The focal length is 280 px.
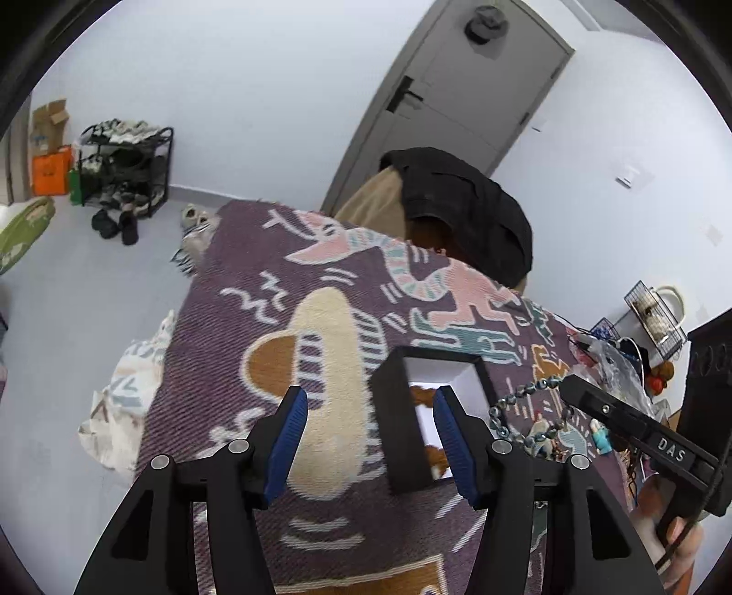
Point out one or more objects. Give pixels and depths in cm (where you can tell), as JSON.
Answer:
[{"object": "patterned purple cloth", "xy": [238, 366], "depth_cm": 21.4}, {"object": "black box", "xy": [397, 435], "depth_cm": 20.8}, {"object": "dark bracelet", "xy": [517, 405]}, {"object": "crumpled plastic bag", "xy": [613, 366]}, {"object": "brown bead bracelet", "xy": [420, 394]}, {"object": "black jacket", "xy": [467, 215], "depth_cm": 63.3}]

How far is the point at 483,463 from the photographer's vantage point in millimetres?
71

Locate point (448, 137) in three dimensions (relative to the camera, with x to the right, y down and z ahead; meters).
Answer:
(0.469, -1.060, 1.358)

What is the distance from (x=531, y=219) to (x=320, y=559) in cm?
156.9

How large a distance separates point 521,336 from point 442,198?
33.8 cm

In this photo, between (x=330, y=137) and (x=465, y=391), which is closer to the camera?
(x=465, y=391)

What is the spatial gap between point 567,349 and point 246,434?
70.2 centimetres

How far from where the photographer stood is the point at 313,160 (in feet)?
4.61

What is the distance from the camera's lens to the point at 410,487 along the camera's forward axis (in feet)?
0.59

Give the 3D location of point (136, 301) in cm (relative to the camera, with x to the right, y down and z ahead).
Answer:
(-98.3, -7.2, 89.3)

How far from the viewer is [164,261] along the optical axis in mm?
1083

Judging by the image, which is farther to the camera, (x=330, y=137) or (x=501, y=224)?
(x=330, y=137)

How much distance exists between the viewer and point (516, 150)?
1348mm

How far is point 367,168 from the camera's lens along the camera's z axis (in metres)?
1.48

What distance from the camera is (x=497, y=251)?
0.66 metres

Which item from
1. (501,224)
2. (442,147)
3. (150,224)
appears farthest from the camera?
(442,147)

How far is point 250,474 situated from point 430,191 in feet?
2.00

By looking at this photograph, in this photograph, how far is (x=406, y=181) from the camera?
0.55m
